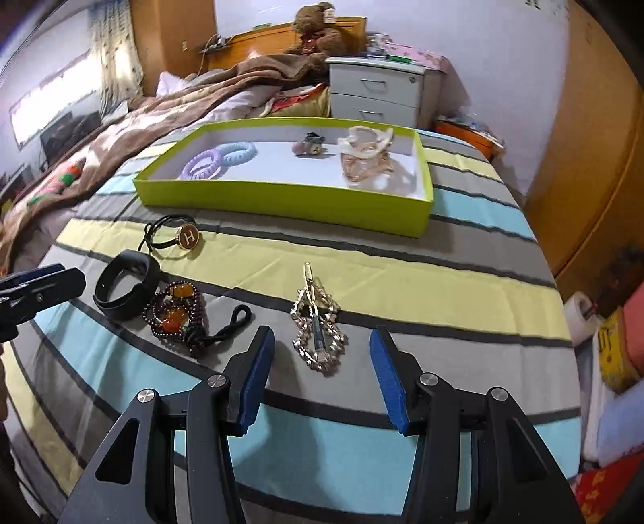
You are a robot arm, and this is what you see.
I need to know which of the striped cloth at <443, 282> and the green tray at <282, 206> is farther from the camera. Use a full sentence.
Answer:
Of the striped cloth at <443, 282> and the green tray at <282, 206>, the more distant from the viewpoint is the green tray.
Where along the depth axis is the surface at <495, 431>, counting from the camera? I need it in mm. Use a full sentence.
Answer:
The distance from the camera to the surface at <495, 431> is 47 millimeters.
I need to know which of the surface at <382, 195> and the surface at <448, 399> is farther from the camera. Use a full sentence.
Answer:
Of the surface at <382, 195> and the surface at <448, 399>, the one with the larger depth is the surface at <382, 195>.
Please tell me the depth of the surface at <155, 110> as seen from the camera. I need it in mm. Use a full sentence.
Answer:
Measured from the camera, the surface at <155, 110> is 964 millimeters away.
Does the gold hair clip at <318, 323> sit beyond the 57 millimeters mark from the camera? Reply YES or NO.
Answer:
YES
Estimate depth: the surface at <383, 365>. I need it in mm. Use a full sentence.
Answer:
Relative to the camera, the surface at <383, 365> sits at a depth of 94 millimeters.
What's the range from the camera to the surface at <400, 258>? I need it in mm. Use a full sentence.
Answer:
The surface at <400, 258> sits 157 millimeters from the camera.
